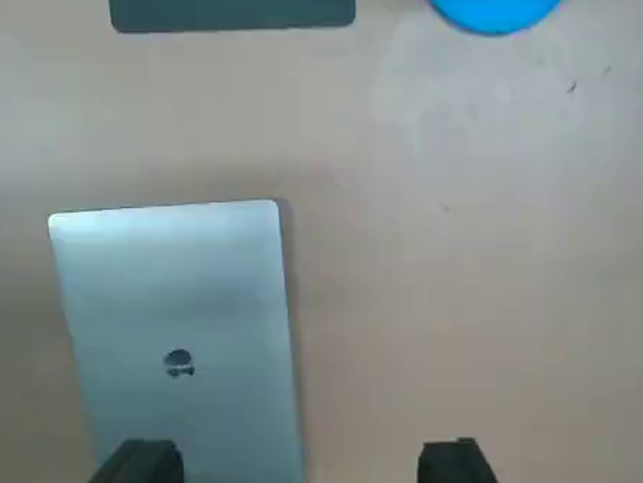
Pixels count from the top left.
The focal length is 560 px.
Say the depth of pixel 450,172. 20.0 inches.
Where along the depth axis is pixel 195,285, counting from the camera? 20.4 inches.
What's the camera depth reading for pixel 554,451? 21.9 inches.
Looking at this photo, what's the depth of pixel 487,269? 20.6 inches.
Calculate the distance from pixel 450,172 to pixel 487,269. 3.9 inches.
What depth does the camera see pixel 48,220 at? 20.6 inches.
